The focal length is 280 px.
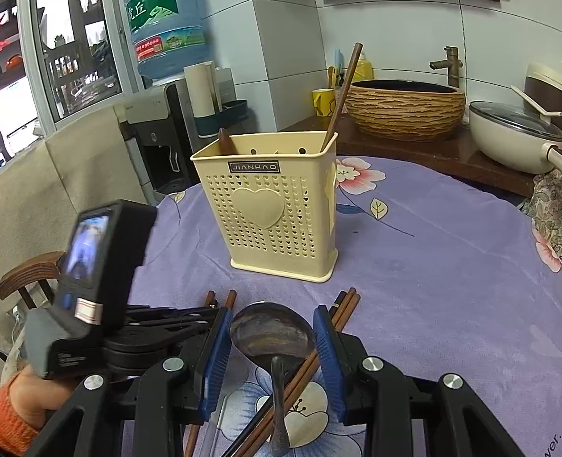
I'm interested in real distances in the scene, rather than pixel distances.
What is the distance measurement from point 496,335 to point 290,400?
207 mm

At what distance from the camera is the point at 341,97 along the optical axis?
0.816 ft

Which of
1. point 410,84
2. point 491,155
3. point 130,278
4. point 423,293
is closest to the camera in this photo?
point 130,278

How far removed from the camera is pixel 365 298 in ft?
0.91

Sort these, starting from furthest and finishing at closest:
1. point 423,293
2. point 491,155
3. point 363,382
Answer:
point 491,155, point 423,293, point 363,382

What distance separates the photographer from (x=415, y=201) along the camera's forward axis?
0.41 meters

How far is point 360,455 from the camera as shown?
0.15 meters

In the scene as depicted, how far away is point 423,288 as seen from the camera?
0.27 meters

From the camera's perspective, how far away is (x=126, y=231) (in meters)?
0.14

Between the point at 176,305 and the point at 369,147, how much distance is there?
0.58 metres

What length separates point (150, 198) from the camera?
3.528 feet

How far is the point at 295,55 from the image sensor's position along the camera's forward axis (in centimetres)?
86.4

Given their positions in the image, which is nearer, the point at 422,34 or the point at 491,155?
the point at 491,155

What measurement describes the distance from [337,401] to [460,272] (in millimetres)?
283

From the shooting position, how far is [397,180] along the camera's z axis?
0.48 metres

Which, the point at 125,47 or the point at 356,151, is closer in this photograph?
the point at 356,151

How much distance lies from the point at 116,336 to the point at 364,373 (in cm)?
12.8

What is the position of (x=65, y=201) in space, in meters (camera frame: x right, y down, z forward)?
(-0.784, -0.110, 0.772)

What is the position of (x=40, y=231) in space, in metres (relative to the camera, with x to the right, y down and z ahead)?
(-0.860, -0.005, 0.700)

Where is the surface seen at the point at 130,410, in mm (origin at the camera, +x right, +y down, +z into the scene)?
(-43, 52, 57)

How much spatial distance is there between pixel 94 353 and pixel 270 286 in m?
0.23

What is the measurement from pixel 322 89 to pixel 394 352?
1.00 meters

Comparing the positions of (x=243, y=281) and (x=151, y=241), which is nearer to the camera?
(x=243, y=281)
